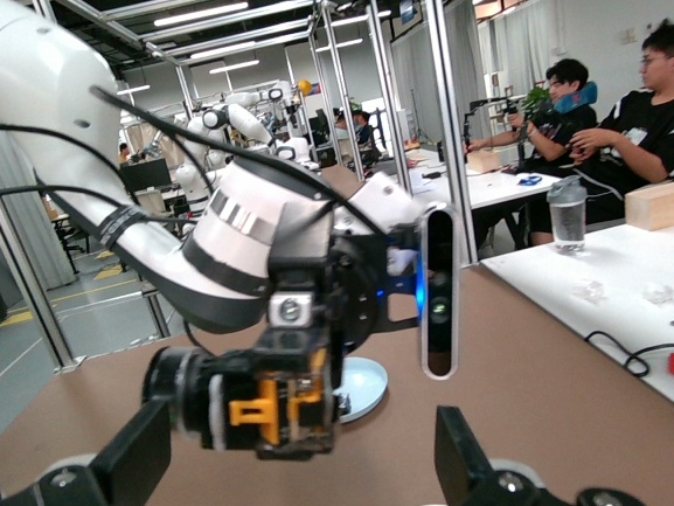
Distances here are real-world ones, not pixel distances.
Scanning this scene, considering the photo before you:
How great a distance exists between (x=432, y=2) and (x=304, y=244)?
1024 mm

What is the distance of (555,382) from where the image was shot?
0.738 m

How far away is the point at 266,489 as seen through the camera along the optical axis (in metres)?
0.659

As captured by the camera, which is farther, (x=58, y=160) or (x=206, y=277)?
(x=58, y=160)

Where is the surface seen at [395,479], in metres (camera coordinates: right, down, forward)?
(0.081, 0.314, 0.623)

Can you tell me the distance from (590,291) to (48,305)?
134.2cm

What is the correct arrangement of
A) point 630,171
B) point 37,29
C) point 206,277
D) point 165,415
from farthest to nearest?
point 630,171 → point 37,29 → point 206,277 → point 165,415

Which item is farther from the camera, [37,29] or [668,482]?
[668,482]

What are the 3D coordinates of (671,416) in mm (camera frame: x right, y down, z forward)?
(461, 226, 619)

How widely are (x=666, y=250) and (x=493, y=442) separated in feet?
2.575

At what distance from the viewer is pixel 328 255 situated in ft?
0.886

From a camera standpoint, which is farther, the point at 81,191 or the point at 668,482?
the point at 668,482

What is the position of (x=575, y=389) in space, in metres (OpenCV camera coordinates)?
(0.377, 0.216, 0.710)

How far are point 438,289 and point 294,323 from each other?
95 millimetres

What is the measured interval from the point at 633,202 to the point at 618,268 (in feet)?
1.044

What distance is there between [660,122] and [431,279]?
2396 mm

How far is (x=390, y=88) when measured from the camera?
5.866 feet

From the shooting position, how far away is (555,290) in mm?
1029

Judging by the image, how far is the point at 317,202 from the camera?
310 mm

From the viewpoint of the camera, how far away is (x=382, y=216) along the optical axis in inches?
12.75

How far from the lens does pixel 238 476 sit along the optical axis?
0.694 m

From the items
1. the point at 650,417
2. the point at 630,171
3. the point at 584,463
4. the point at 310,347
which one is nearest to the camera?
the point at 310,347

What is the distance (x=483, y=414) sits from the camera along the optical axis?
0.704m
